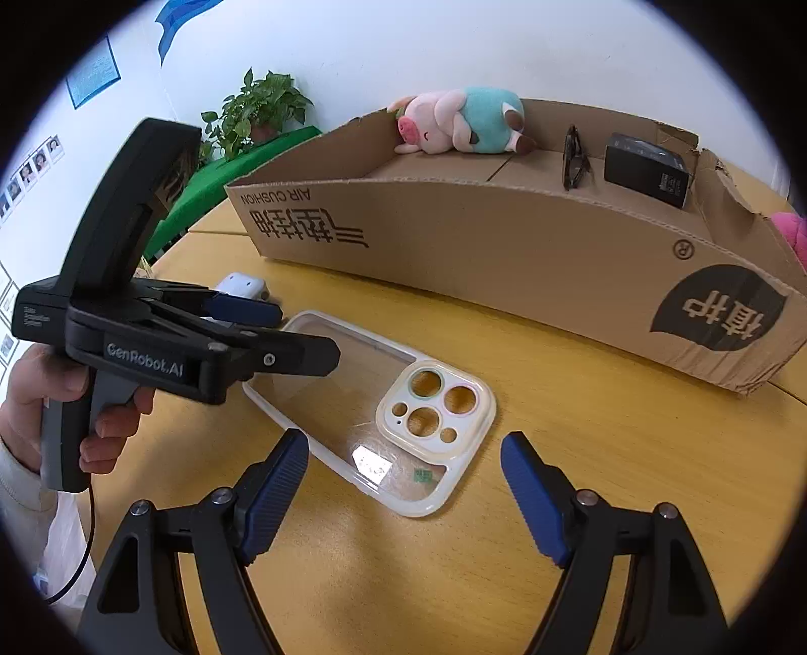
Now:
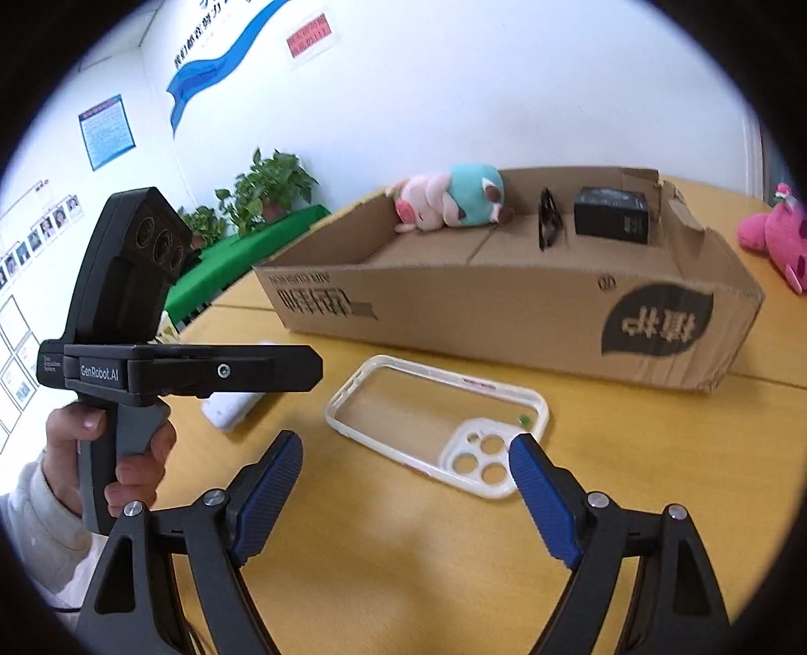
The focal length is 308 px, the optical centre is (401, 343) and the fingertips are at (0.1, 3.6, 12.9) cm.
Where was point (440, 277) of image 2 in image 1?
[454, 198]
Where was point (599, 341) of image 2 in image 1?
[652, 316]
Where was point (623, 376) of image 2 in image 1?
[663, 360]
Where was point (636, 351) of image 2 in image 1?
[689, 337]
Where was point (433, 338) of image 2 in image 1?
[433, 276]
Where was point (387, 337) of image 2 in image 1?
[375, 270]
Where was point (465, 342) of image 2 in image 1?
[473, 286]
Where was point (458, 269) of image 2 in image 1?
[479, 188]
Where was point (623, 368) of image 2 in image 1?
[666, 351]
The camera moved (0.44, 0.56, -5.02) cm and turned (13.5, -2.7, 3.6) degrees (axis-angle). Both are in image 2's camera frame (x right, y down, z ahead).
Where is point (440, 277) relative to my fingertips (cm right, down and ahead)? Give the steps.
Match in image 1: (454, 198)
Lens distortion: too large to triangulate
Estimated depth ≈ 18.4 cm
Right of the camera = (x − centre x) × depth ÷ focal length = (440 − 401) × 18.4 ÷ 308 = 2.3 cm
Down from the camera = (y − centre y) × depth ÷ focal length = (277 − 343) × 18.4 ÷ 308 = -3.9 cm
Offset = (right, down, depth) − fingertips = (2.3, -3.9, 18.4) − (0.1, 3.6, 12.9) = (2.2, -7.5, 5.5) cm
Between the fingers? no
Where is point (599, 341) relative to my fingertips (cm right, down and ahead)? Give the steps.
Match in image 1: (652, 316)
Lens distortion: too large to triangulate
Estimated depth ≈ 15.0 cm
Right of the camera ≈ 11.4 cm
Down from the camera ≈ -0.1 cm
Offset = (right, down, depth) − fingertips = (11.4, -0.1, 15.0) − (0.1, 3.6, 12.9) = (11.3, -3.7, 2.1) cm
Between the fingers? no
